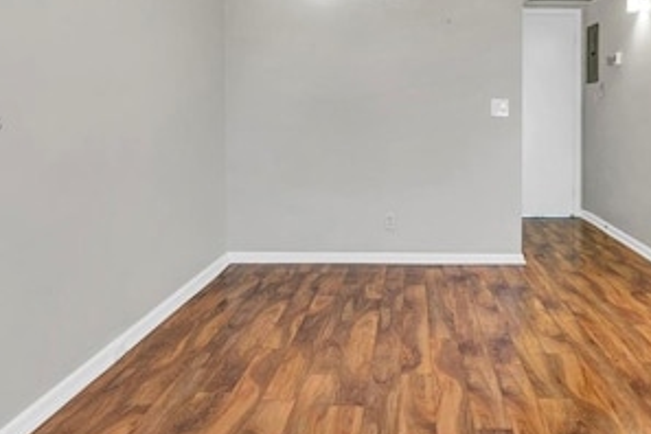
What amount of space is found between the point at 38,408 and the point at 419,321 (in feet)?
5.89

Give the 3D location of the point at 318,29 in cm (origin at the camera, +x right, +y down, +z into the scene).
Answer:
(-3, -143, 435)

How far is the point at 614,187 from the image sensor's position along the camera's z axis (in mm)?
5143

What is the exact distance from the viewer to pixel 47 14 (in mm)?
2382

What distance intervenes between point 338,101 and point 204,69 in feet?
3.23

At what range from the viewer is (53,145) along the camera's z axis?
2503 millimetres

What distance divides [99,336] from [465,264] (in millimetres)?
2555

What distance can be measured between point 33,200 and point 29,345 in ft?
1.73

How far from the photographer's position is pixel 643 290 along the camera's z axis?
12.2 feet

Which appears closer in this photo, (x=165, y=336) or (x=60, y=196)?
(x=60, y=196)

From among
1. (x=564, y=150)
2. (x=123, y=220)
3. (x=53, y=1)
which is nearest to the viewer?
(x=53, y=1)

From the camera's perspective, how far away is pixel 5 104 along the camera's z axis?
221 centimetres

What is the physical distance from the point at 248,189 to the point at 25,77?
2.44 meters

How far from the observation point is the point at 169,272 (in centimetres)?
372

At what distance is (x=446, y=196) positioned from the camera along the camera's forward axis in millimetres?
4431

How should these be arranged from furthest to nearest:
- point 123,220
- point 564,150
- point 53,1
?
point 564,150 → point 123,220 → point 53,1

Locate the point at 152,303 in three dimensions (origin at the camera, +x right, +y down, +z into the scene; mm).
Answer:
(-892, 431, 3496)

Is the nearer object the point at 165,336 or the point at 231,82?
the point at 165,336

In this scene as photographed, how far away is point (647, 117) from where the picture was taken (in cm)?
431

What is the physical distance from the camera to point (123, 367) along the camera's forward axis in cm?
304

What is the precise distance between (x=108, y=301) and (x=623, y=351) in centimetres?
246

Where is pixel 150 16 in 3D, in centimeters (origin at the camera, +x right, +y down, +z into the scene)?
(-92, -109, 322)
